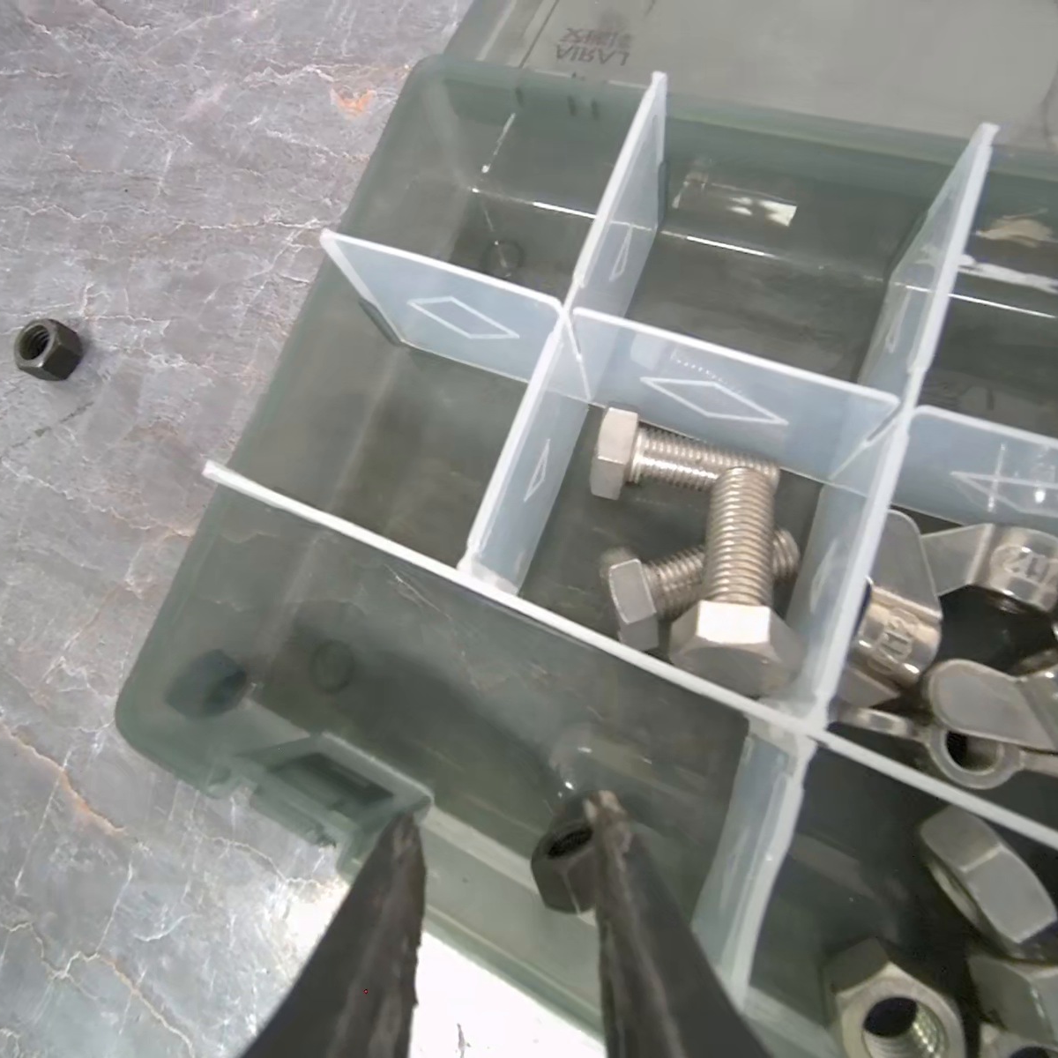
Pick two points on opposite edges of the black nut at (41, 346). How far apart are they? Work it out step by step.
Real span ≈ 2.7 cm
Opposite edges: (17, 336), (80, 362)
Apparent span = √((80 − 17)² + (362 − 336)²) = 68 px
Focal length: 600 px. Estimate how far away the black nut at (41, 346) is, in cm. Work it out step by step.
Distance from the camera = focal length × real span ÷ apparent span = 600 × 2.7 ÷ 68 = 23.8 cm
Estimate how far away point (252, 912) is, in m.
0.18
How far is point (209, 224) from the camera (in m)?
0.25
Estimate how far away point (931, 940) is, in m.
0.14
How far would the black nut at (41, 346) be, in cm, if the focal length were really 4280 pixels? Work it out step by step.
Distance from the camera = focal length × real span ÷ apparent span = 4280 × 2.7 ÷ 68 = 169.9 cm
